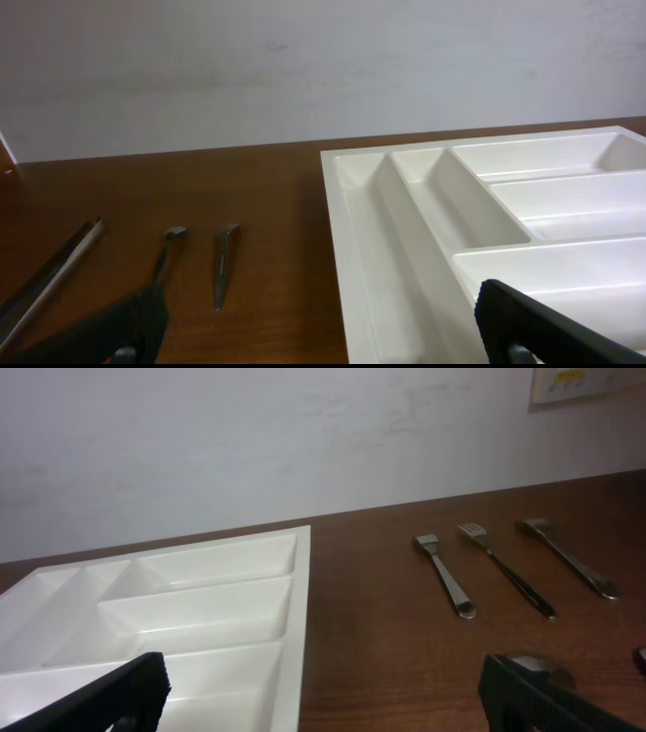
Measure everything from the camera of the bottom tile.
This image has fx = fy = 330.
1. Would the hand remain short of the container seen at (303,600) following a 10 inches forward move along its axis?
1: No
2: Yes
1
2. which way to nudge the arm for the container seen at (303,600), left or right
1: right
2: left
2
